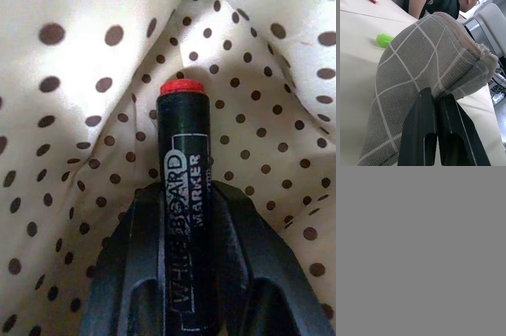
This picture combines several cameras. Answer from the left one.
the point at (x=106, y=60) distance from lens:
7.6 cm.
camera range to the dark marker @ (x=185, y=204):
8.8 cm.
the point at (x=234, y=160) depth estimate:
11.0 cm.
the point at (x=325, y=124) depth (from camera):
9.3 cm.
sensor-to-point at (x=232, y=103) distance:
10.9 cm.
depth reading for the point at (x=222, y=81):
10.9 cm.
